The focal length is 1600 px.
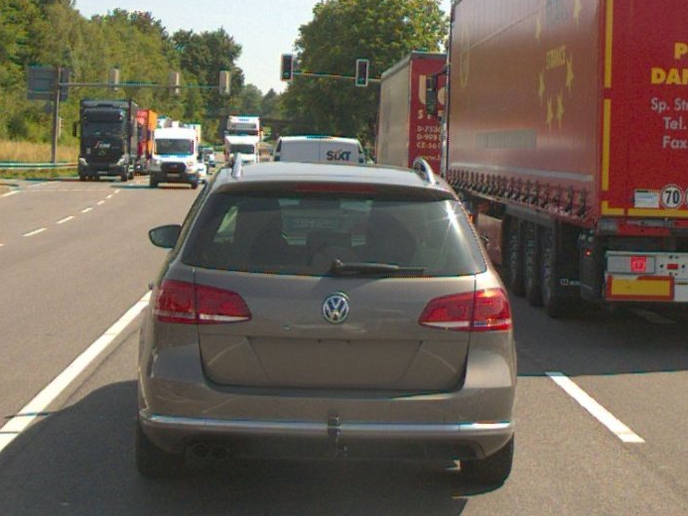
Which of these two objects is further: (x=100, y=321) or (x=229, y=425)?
(x=100, y=321)

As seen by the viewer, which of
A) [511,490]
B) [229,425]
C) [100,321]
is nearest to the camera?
[229,425]

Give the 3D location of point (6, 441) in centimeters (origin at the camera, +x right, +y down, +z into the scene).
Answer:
(-177, 92, 854)

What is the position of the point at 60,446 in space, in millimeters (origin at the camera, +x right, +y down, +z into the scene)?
(-1454, 913, 8293)

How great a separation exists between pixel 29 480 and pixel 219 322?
4.58 ft

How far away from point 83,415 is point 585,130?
6264mm

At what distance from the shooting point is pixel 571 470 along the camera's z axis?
7998 millimetres

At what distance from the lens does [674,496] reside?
7.43m

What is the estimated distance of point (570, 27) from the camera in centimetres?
1483

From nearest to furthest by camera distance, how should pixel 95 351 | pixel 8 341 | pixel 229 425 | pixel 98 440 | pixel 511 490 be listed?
pixel 229 425, pixel 511 490, pixel 98 440, pixel 95 351, pixel 8 341

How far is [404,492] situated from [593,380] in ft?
15.4

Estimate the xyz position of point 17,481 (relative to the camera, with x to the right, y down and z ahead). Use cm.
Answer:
(-149, 97, 741)

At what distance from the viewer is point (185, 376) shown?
261 inches

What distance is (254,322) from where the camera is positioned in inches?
260

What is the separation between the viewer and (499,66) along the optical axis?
20.0m

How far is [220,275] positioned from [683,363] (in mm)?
6651

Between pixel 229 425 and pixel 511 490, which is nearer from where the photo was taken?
pixel 229 425

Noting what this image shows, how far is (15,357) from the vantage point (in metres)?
12.1

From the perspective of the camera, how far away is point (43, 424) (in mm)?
9107

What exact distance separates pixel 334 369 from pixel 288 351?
0.20 metres

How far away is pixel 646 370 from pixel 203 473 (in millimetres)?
5406

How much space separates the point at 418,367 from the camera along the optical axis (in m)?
6.69

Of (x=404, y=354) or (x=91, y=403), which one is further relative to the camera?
(x=91, y=403)
